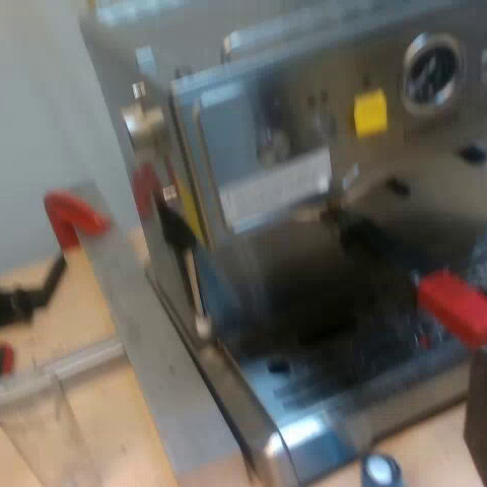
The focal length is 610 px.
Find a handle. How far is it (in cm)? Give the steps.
Position in the image: (460, 304)
Endpoints: (446, 329), (477, 288)
Apparent size = √((477 − 446)² + (329 − 288)²) = 51 px
Actual size ≈ 2.7 cm
Distance = focal length × actual size ÷ apparent size = 610 × 2.7 ÷ 51 = 32.3 cm
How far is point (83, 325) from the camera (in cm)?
69.0
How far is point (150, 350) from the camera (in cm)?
55.8
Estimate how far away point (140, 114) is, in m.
0.378
